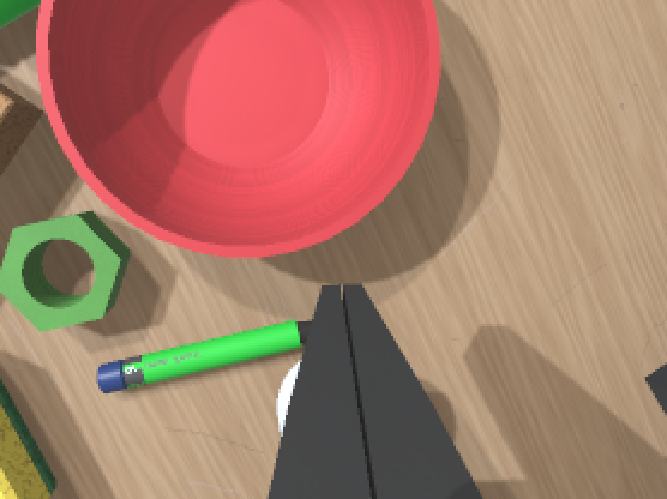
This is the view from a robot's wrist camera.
**Question:** Compared with the jaws, is the nut at pixel (34, 284) on the left or the right?
**Answer:** Left.

**Question:** Along the direction of approach, how far does the bowl at pixel (238, 51) lie ahead of the tips (inches)?
**Answer:** 3.4 inches.

**Question:** Question for the scene: gripper goes 0.62 inches ahead in its facing direction — is the pen at pixel (202, 356) still beyond it?
**Answer:** Yes.

**Question:** How much left-right adjustment before the fingers are lined up with the bowl at pixel (238, 51) (inches)?
**Answer:** 1.0 inches to the left.

**Question:** How far forward along the approach axis does the nut at pixel (34, 284) sit relative to the gripper's fingertips (inches)?
**Answer:** 1.6 inches.

**Question:** How far forward until the jaws are level with the spot at pixel (17, 329) (inches)?
**Answer:** 1.6 inches.

